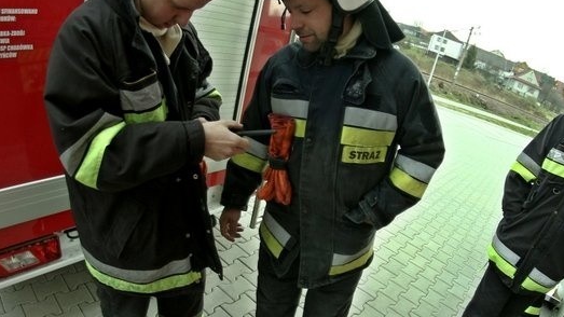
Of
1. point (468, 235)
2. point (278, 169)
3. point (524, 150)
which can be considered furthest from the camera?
point (468, 235)

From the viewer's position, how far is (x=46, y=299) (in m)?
2.93

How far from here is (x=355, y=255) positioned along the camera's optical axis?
2.11 meters

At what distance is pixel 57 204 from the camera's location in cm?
234

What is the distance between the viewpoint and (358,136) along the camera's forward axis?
5.98 ft

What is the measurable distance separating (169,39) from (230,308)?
2148 mm

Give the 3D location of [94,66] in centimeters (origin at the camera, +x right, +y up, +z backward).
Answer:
(-66, 32, -148)

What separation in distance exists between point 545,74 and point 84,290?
34.0ft

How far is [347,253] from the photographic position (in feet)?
6.79

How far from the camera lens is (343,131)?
182cm

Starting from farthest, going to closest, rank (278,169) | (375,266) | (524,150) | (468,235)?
(468,235) > (375,266) > (524,150) > (278,169)

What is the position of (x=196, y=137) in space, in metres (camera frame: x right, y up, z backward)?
(-0.32, 0.08, -1.58)

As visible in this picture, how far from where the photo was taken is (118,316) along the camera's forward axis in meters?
2.11

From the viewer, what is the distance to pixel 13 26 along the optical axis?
1874 millimetres

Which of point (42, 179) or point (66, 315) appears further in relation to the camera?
point (66, 315)

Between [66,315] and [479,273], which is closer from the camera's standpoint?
[66,315]

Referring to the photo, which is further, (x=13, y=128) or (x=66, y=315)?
(x=66, y=315)

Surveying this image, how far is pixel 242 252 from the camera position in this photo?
3882 mm

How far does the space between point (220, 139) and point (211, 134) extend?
4 centimetres

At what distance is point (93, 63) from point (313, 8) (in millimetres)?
888

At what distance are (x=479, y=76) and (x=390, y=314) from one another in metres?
13.3

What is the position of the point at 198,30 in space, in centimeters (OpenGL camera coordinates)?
(-54, 84, -272)

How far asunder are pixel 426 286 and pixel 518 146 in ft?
37.3
